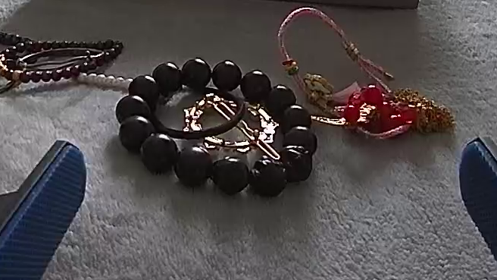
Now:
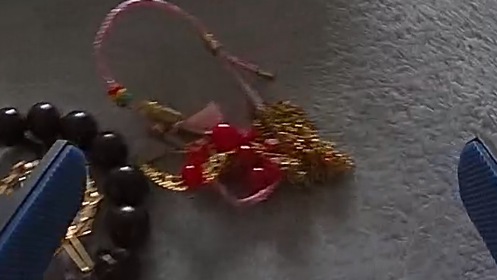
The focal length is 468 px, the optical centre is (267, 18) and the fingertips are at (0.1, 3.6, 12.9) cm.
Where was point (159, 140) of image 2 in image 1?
[313, 104]
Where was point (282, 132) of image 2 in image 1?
[408, 100]
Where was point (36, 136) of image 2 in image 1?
[217, 87]
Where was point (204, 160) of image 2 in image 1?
[359, 106]
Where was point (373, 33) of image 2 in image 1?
[460, 61]
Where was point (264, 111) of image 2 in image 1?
[391, 92]
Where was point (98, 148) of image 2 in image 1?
[273, 96]
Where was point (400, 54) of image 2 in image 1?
[478, 72]
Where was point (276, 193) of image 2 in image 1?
[408, 130]
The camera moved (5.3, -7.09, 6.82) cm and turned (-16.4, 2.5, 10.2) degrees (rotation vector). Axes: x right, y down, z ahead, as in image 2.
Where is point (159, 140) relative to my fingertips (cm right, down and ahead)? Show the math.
Match in image 1: (313, 104)
Lens distortion: small
With the camera's turn undone = (313, 104) rotated by (16.4, -2.5, -10.2) degrees = (295, -38)
Parallax in y = -38 - 140 = -178 px
Pixels from centre = -38 - 18 = -56 px
Depth = (focal length * move down - pixels from centre * move ahead) / parallax = (468 * (-7.09) - (-56) * 6.82) / (-178) = (-3318.12 - (-381.92)) / (-178) = -2936.2 / (-178) = 16.5 cm
Right of the camera: about -4.0 cm
Down from the camera: about 4.5 cm
Offset = (right, down, depth) - fingertips = (-4.0, 4.5, 16.5) - (0.1, 3.6, 12.9) = (-4.1, 0.9, 3.6) cm
Between the fingers? no
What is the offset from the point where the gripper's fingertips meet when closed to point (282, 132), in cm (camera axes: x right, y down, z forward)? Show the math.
Match in image 1: (408, 100)
Lens distortion: small
With the camera's turn undone = (408, 100) rotated by (16.4, -2.5, -10.2) degrees = (386, -59)
Parallax in y = -59 - 132 = -191 px
Pixels from centre = -59 - 18 = -77 px
Depth = (focal length * move down - pixels from centre * move ahead) / parallax = (468 * (-7.09) - (-77) * 6.82) / (-191) = (-3318.12 - (-525.14)) / (-191) = -2792.98 / (-191) = 14.6 cm
Right of the camera = (x - centre x) * depth / focal length = (282 - 267) * 14.6 / 468 = 0.5 cm
Down from the camera = (y - centre y) * depth / focal length = (132 - 18) * 14.6 / 468 = 3.6 cm
Offset = (right, down, depth) - fingertips = (0.5, 3.6, 14.6) - (0.1, 3.6, 12.9) = (0.4, 0.0, 1.7) cm
Between the fingers? no
